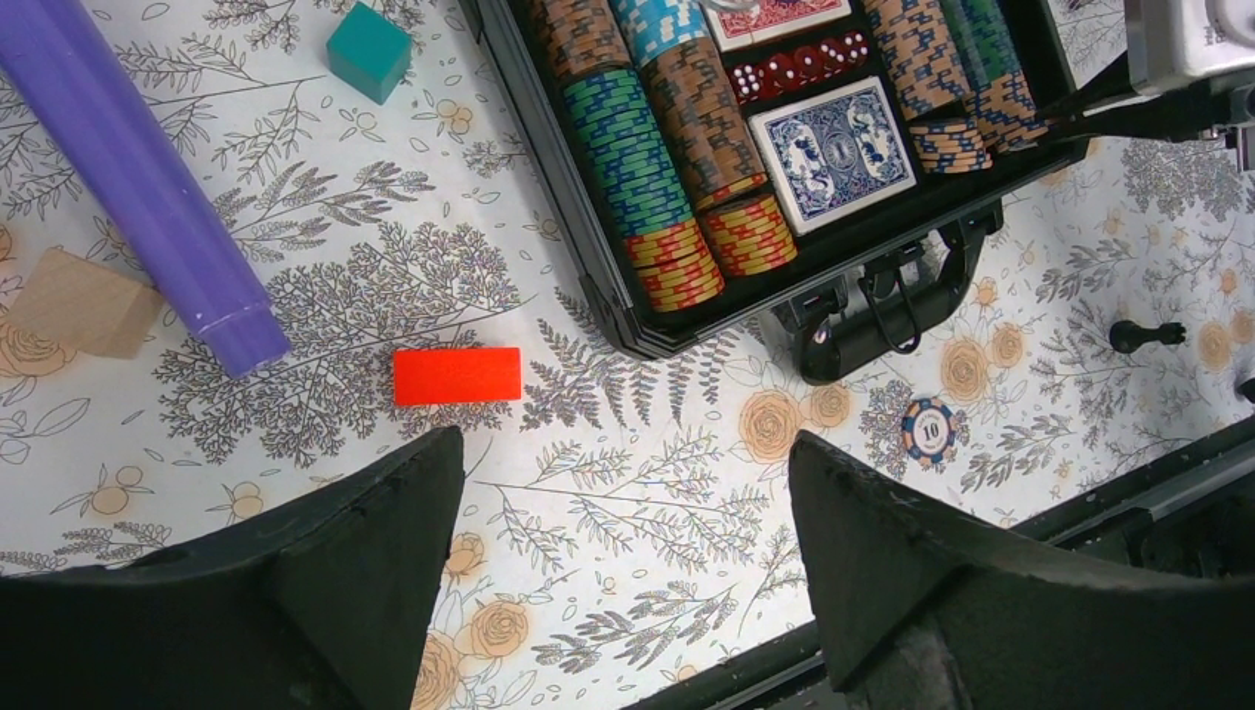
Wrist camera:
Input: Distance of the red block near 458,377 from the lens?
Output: 11.0 inches
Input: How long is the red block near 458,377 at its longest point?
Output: 2.2 inches
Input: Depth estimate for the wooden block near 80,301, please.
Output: 8.7 inches
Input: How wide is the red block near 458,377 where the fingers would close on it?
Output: 1.0 inches
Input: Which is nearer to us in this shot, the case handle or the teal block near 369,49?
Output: The teal block
